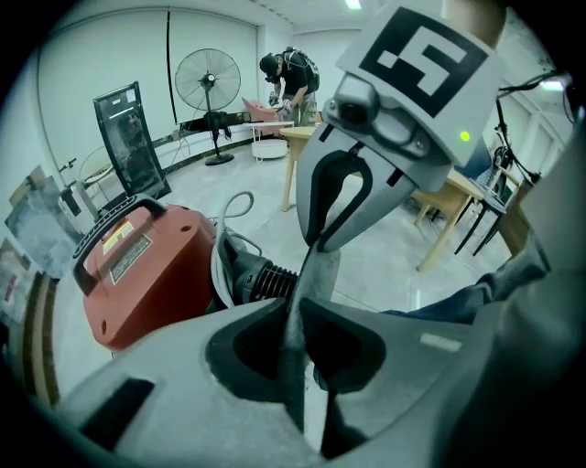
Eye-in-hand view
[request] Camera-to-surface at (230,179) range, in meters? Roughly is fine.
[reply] 1.2 metres.
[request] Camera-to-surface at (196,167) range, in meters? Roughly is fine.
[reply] 1.5 metres.
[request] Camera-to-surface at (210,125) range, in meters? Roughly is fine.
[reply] 1.6 metres.
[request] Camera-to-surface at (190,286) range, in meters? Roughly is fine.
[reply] 0.1 metres.
